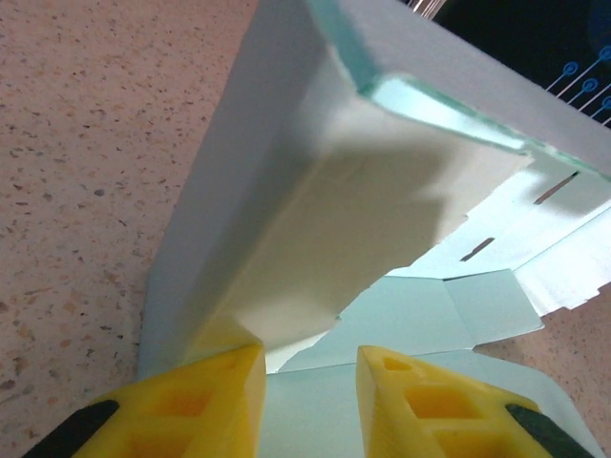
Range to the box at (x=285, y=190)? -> Measured from the camera, the box at (x=285, y=190) is 54 mm away.
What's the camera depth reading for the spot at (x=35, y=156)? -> The spot at (x=35, y=156) sits 127 mm from the camera.
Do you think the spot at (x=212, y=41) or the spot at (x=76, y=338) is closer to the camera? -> In the depth comparison of the spot at (x=212, y=41) and the spot at (x=76, y=338), the closer one is the spot at (x=76, y=338).
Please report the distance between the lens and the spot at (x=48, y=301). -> The range from the camera to the spot at (x=48, y=301) is 102 mm.
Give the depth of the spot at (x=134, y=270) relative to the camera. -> The camera is separated from the spot at (x=134, y=270) by 120 mm.
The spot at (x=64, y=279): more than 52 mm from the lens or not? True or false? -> True
